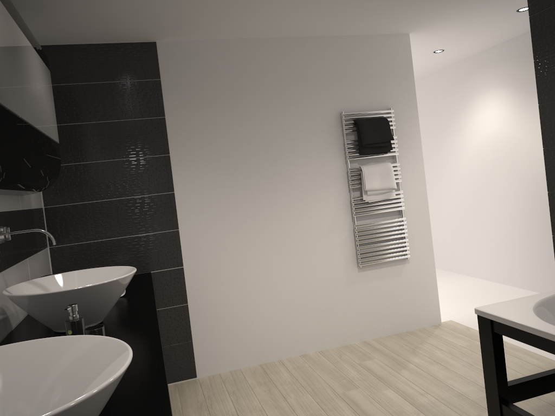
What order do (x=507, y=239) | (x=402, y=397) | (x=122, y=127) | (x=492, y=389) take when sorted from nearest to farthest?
1. (x=492, y=389)
2. (x=402, y=397)
3. (x=122, y=127)
4. (x=507, y=239)

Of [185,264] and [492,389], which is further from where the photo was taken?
[185,264]

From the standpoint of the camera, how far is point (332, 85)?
393 centimetres

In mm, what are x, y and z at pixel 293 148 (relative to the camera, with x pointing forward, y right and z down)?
(3828, 127, -351)

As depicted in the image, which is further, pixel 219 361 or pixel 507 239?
pixel 507 239

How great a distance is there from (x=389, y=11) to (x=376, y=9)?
127 mm

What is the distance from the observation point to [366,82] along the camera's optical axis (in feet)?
13.2

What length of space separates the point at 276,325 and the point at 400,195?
147 centimetres

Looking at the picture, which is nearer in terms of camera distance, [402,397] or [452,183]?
[402,397]

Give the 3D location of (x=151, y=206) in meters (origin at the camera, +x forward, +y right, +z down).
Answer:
(3.52, -0.92, 0.10)

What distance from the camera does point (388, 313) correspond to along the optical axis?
404 centimetres

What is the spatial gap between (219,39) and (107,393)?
10.4 ft

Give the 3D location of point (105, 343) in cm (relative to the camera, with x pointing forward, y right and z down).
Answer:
(116, -41, 37)

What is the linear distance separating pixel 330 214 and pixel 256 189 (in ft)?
2.14

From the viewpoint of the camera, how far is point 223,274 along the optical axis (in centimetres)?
366

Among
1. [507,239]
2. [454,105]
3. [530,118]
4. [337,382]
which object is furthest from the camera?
[454,105]

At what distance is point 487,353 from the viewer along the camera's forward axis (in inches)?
89.6

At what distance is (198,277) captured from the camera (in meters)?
3.61

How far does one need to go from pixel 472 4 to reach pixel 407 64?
0.71 meters

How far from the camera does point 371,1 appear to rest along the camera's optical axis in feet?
10.6

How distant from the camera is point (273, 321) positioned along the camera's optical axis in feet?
12.3

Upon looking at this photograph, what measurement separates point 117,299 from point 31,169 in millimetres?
683

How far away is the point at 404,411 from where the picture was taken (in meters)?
2.75
